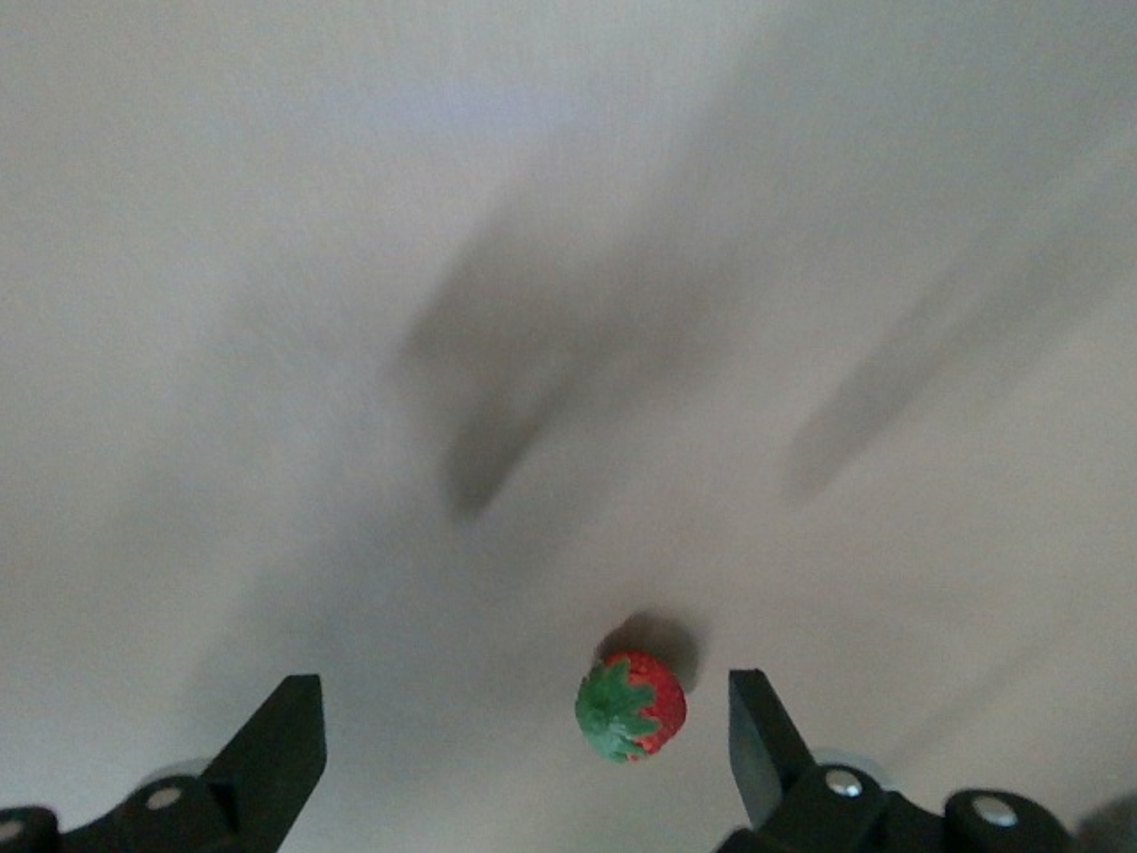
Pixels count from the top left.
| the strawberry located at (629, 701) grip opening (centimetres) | 3 |
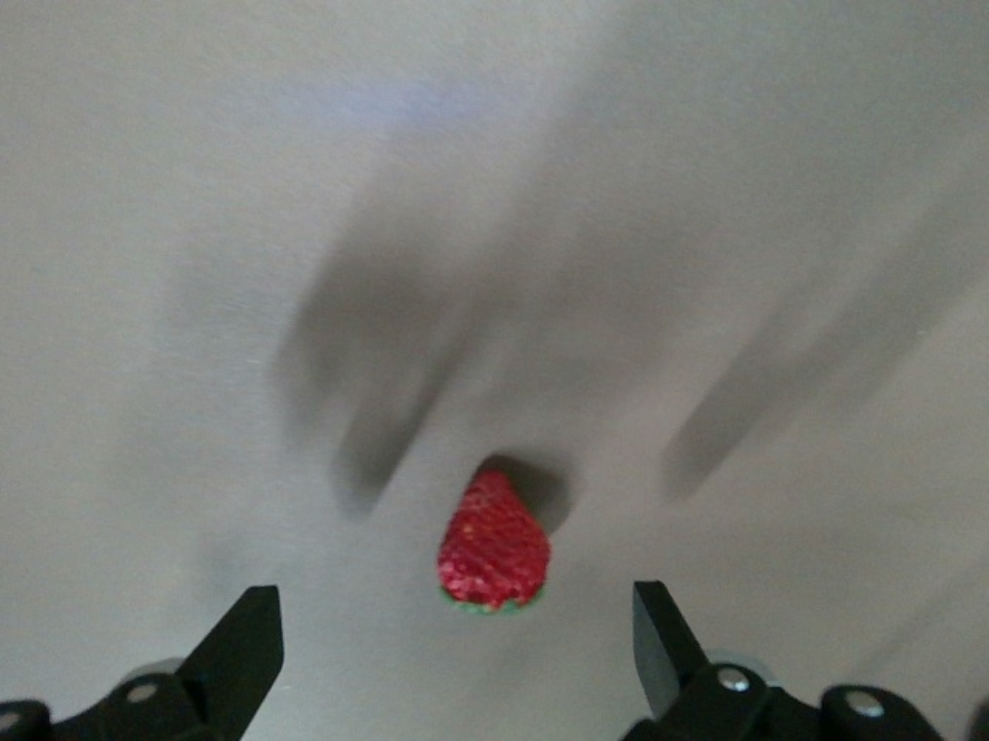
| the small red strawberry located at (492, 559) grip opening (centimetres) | 3 |
